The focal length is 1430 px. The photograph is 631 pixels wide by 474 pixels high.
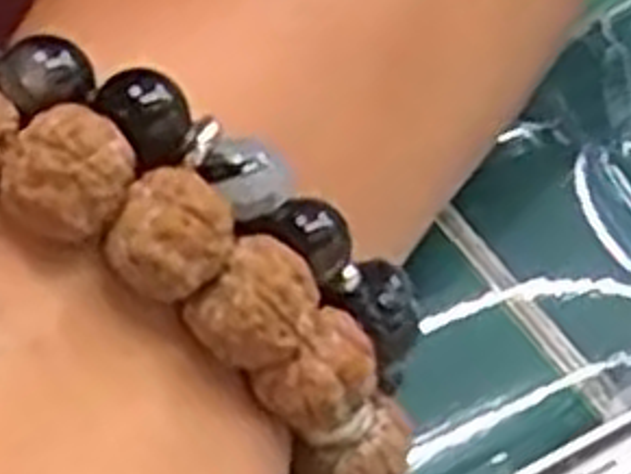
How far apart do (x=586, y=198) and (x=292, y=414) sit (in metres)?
0.116

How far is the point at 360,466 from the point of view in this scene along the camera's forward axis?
0.155 m

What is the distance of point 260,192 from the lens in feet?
0.478

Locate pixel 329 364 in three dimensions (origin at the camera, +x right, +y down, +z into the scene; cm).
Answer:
(0.1, 1.3, 14.4)

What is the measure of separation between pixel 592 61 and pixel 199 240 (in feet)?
0.409

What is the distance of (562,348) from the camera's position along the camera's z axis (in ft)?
0.739

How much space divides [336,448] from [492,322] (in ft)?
0.262

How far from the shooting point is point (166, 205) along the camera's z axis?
0.134 m

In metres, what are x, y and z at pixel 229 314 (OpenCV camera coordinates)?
(-0.008, 0.007, 0.138)

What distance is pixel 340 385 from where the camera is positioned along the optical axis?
5.68 inches

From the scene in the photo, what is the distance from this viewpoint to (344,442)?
0.155 m

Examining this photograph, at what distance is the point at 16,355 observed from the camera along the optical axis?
0.429 feet

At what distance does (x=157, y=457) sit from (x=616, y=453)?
77 millimetres

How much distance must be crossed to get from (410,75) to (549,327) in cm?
6.6

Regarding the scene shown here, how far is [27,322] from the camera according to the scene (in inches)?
5.24

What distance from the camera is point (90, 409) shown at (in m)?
0.133

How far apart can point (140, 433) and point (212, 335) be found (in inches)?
0.48

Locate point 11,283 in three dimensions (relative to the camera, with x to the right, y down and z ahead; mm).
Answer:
(-28, 4, 135)
